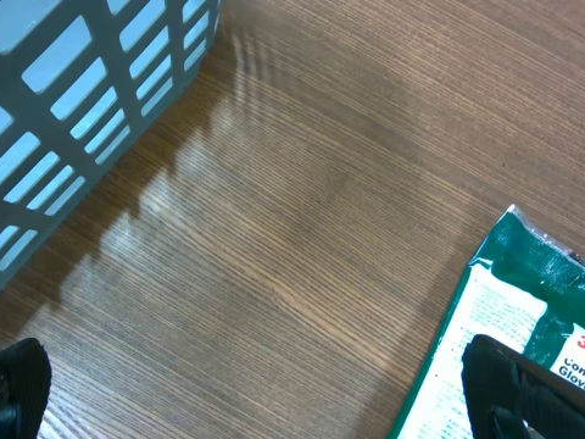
> Euclidean distance, fingertips → the green package, in centimetres? Use a full sentence.
The separation between the fingertips and the green package measures 25 centimetres.
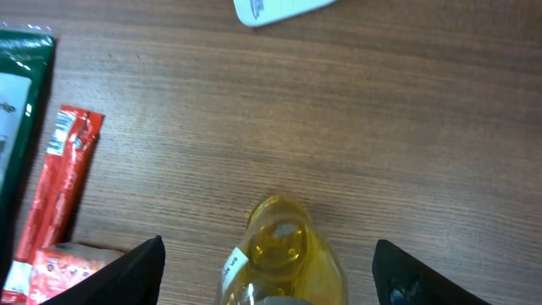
> Euclidean distance, fingertips → the green packet, in centimetres? Use a full sentence.
The separation between the fingertips and the green packet measures 26 centimetres.
